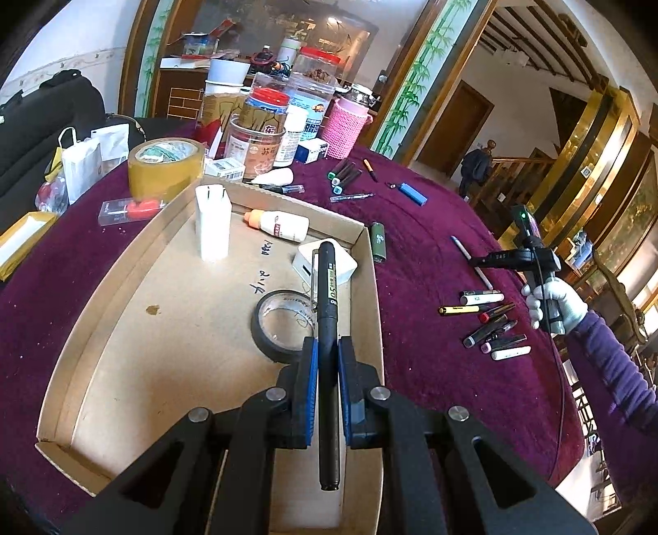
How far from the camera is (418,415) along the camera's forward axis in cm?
6.6

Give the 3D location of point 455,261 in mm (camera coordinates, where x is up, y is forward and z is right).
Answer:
(27, 422, 235)

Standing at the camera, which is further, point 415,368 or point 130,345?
point 415,368

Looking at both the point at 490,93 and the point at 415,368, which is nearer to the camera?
the point at 415,368

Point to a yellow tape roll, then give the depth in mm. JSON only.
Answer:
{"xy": [166, 166], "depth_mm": 224}

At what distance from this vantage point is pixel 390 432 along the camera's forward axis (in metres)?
0.061

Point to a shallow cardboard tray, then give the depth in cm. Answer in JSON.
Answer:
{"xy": [123, 271], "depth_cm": 15.0}

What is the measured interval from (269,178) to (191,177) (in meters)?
0.115

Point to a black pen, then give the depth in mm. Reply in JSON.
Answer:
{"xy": [327, 312], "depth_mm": 132}

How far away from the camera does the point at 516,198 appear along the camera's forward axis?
282.5cm

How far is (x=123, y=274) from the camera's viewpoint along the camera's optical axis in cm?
15.1

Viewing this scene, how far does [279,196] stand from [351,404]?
0.784 feet

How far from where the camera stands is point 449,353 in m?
0.258

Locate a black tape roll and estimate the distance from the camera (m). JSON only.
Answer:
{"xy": [284, 325], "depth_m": 0.203}

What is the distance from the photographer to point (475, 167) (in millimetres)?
2607

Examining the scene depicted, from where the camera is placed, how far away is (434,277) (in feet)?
1.158

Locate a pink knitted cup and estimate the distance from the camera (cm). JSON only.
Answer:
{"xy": [344, 127], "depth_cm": 48.1}

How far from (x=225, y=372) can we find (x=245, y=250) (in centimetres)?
12.6

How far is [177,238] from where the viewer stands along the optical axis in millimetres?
222

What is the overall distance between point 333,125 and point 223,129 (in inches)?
10.24

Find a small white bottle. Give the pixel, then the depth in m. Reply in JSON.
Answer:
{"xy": [284, 225], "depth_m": 0.256}

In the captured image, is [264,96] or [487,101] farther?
[487,101]

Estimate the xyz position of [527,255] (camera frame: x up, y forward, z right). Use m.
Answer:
(0.033, 0.295, 0.304)
